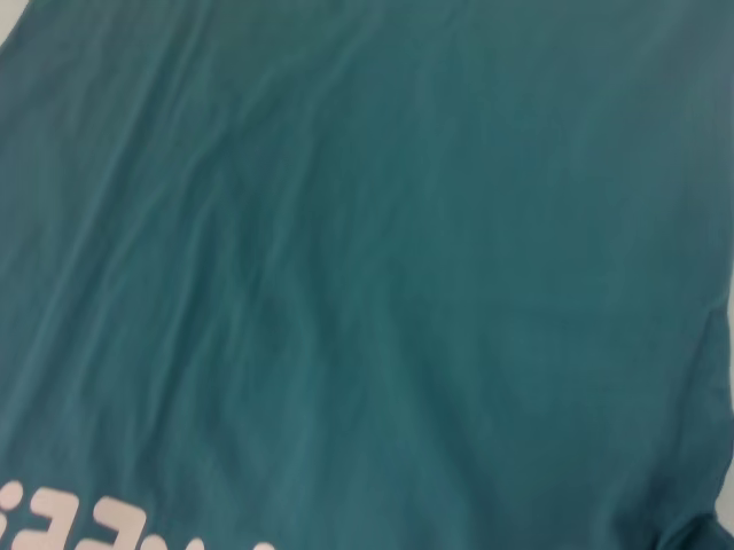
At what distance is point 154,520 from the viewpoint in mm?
330

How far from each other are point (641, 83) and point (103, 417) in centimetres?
32.8

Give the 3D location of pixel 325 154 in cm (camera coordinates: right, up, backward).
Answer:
(-2.8, 7.2, -40.3)

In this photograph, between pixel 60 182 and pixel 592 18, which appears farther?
pixel 60 182

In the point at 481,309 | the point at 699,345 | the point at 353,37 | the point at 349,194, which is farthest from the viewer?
the point at 353,37

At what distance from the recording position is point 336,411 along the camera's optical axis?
12.83 inches

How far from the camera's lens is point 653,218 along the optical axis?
32.4 centimetres

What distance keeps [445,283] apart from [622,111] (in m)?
0.127

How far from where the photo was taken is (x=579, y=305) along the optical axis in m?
0.315

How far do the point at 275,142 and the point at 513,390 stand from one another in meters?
0.211

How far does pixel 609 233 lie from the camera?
327 mm

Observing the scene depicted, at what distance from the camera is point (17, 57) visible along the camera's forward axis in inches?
21.19

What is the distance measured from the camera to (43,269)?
429 mm

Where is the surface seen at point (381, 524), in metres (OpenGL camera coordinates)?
(0.003, -0.104, -0.296)

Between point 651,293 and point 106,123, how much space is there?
36.4cm

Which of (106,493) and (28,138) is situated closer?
(106,493)

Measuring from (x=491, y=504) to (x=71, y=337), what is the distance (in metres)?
0.253

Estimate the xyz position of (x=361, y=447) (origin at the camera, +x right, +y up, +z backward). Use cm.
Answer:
(-0.5, -7.7, -31.4)

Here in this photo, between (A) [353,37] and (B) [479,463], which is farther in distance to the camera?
(A) [353,37]

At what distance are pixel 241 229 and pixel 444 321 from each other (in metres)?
0.136

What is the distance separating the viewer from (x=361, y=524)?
29.8 cm

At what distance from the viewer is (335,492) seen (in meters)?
0.309

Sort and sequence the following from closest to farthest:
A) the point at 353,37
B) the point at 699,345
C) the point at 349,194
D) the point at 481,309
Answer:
the point at 699,345, the point at 481,309, the point at 349,194, the point at 353,37
